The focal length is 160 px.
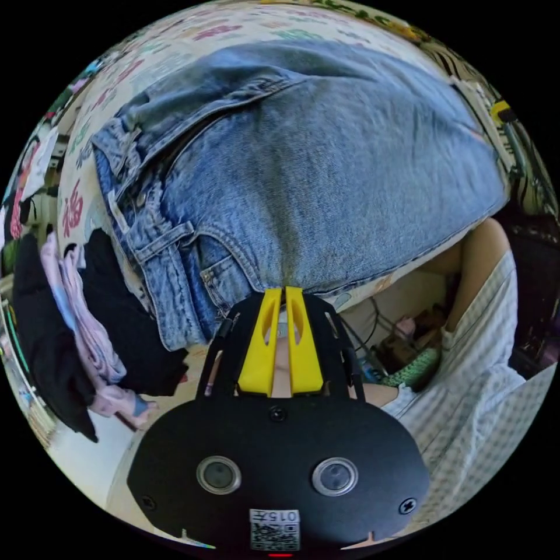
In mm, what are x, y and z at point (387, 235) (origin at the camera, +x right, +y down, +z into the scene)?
(120, -58, 162)

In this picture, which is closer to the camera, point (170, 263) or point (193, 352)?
point (170, 263)

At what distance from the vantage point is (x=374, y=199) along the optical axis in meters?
0.144

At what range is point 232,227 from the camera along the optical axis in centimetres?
13.9

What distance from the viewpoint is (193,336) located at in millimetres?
158

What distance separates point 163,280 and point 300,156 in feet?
0.593

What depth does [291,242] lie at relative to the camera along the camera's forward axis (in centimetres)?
14.9

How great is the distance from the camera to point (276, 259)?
0.496ft

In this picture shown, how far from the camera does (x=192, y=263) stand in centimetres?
15.1

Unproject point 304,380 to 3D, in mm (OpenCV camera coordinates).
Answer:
(9, 40, 63)

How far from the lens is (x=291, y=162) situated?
0.121 meters

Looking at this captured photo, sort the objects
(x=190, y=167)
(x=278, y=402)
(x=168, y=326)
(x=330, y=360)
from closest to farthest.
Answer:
(x=278, y=402) < (x=330, y=360) < (x=190, y=167) < (x=168, y=326)

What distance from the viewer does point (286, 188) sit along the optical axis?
0.132 meters

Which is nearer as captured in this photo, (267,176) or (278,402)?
(278,402)

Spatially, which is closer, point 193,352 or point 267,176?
point 267,176

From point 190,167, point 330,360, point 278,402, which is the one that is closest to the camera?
point 278,402

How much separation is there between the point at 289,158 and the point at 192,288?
0.513 ft

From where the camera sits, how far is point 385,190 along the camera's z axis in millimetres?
142

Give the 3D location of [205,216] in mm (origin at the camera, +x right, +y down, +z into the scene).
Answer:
(-73, -66, 137)

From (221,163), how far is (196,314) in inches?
5.96

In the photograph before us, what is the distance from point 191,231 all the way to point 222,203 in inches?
1.59

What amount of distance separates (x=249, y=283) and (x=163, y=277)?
0.096 metres

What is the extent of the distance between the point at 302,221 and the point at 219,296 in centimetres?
10.6
